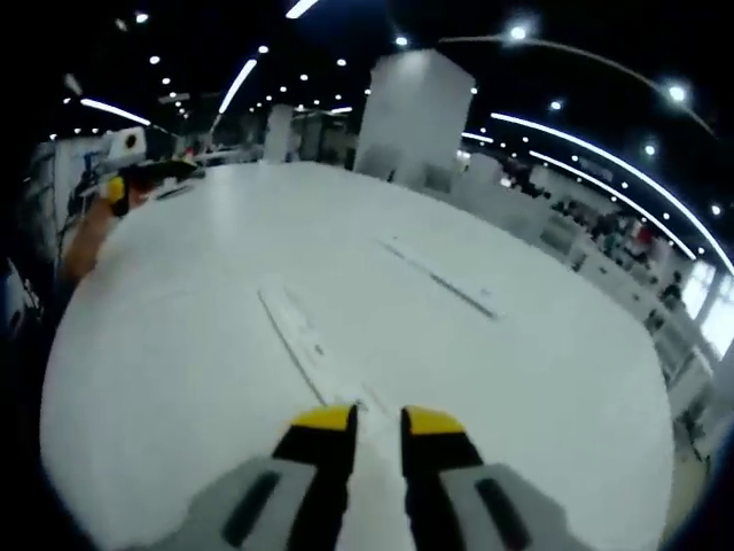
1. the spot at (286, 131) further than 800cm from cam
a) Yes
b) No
b
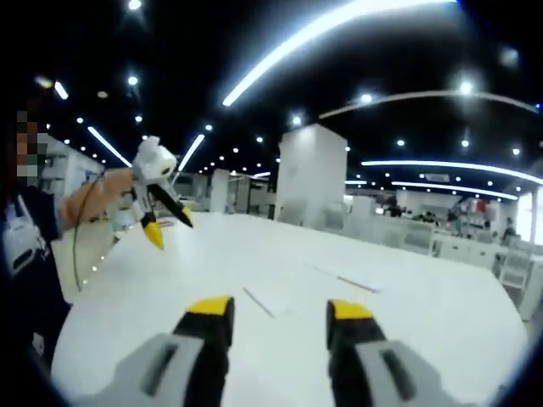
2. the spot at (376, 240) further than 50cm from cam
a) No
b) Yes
b
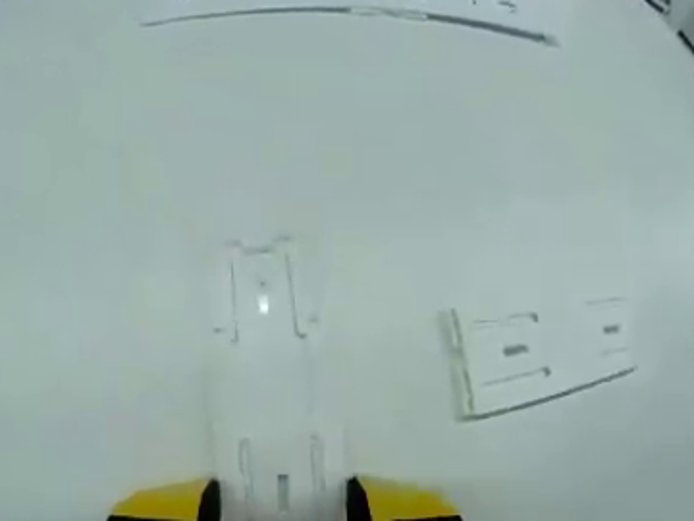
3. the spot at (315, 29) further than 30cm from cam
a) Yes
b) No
b
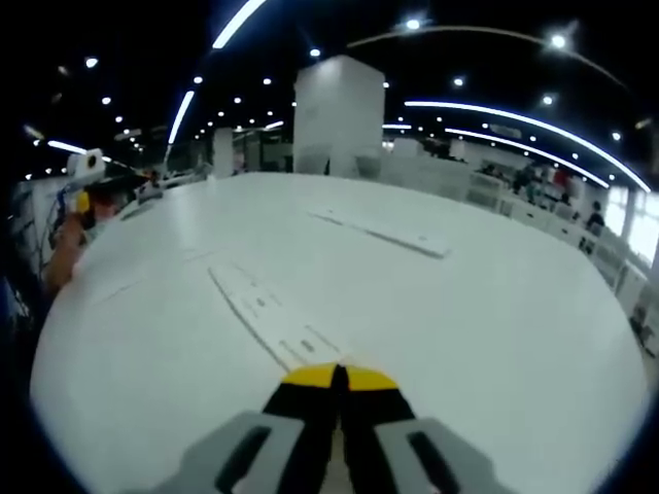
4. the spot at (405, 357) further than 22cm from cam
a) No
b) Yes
a
